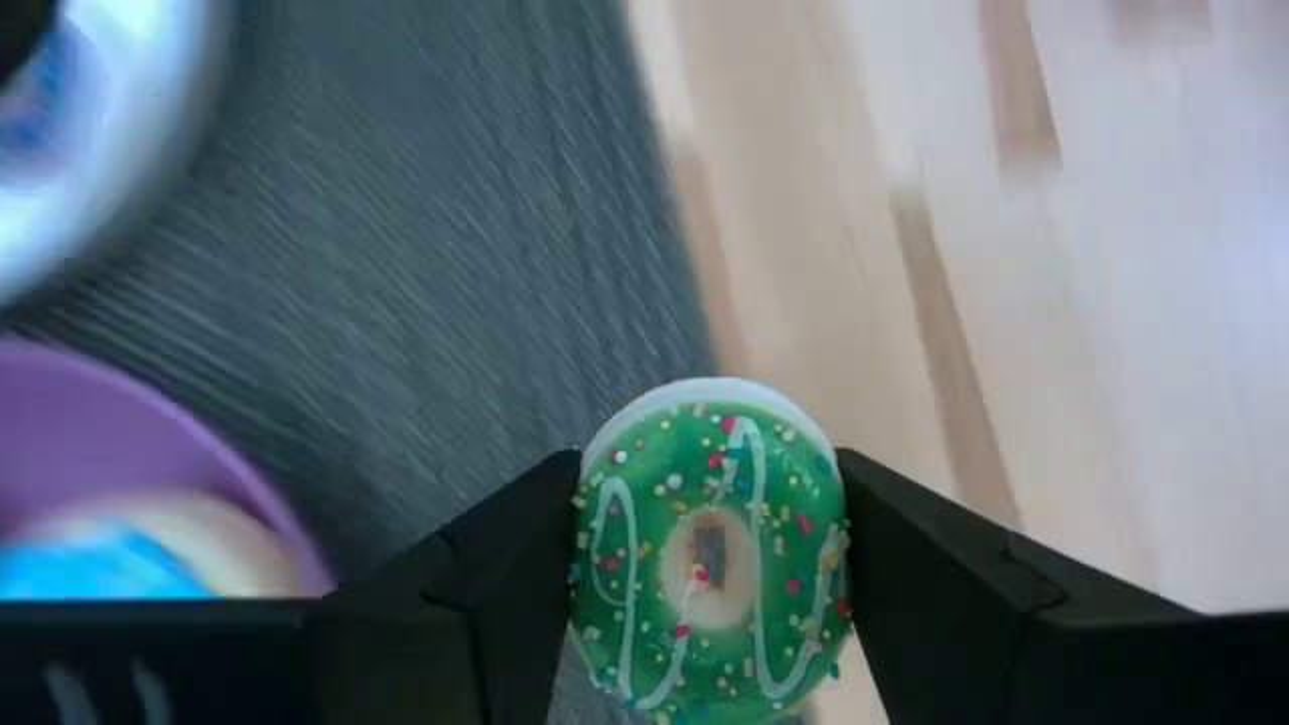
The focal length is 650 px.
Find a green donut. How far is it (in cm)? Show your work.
Position in the image: (709, 587)
Opposite edges: (575, 550), (844, 550)
Span in pixels = 844 − 575 = 269 px
Real span ≈ 3.7 cm
Depth = focal length × real span ÷ span in pixels = 650 × 3.7 ÷ 269 = 8.9 cm
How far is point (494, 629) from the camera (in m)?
0.065
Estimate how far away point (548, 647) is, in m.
0.084
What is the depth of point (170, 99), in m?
0.166
